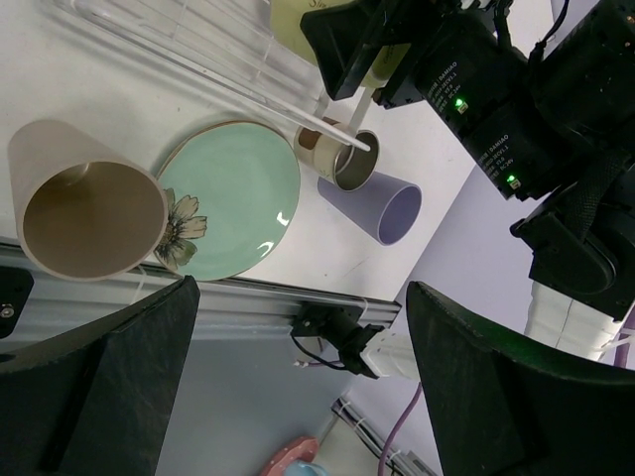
Measured from the camera, the surface at [618, 73] is 17.4 cm away.
Seen from the camera, of the surface at [154, 348] and the surface at [334, 291] the further one is the surface at [334, 291].
The straight-line distance between the surface at [343, 348] and the surface at [480, 183] is 52.1 cm.
In this image, the depth of the surface at [480, 183] is roughly 91.1 cm.
